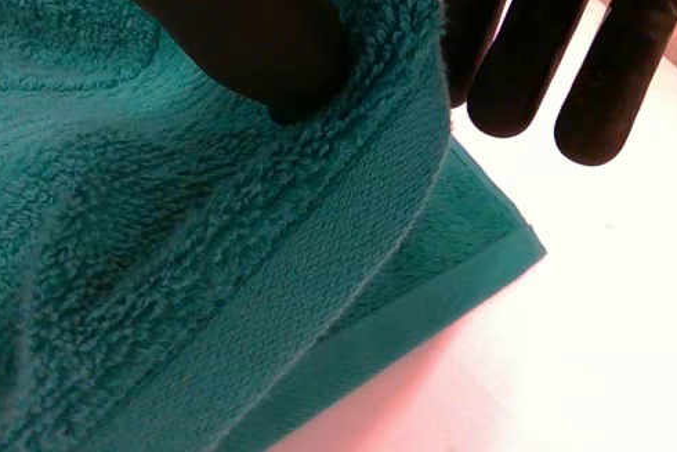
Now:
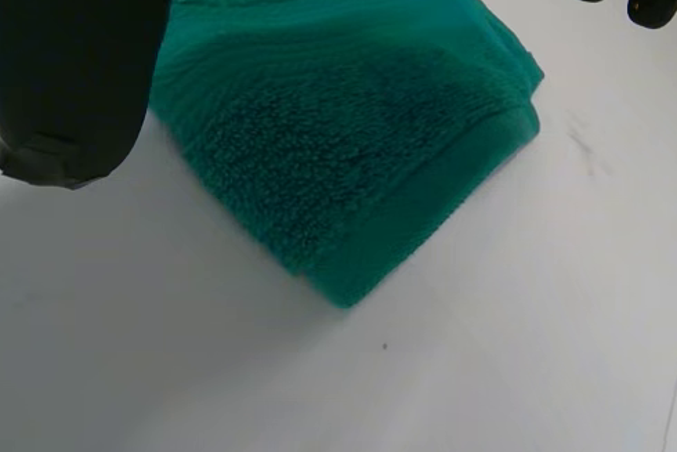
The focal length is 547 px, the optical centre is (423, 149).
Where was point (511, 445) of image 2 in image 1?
out of view
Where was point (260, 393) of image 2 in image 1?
out of view
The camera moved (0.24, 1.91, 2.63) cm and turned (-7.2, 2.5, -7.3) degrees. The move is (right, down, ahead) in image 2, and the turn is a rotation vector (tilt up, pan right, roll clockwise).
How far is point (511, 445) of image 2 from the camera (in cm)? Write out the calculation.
Match in image 1: out of view, so can't triangulate
Estimated depth ≈ 18.9 cm
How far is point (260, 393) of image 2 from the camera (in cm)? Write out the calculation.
Match in image 1: out of view, so can't triangulate
Estimated depth ≈ 15.1 cm
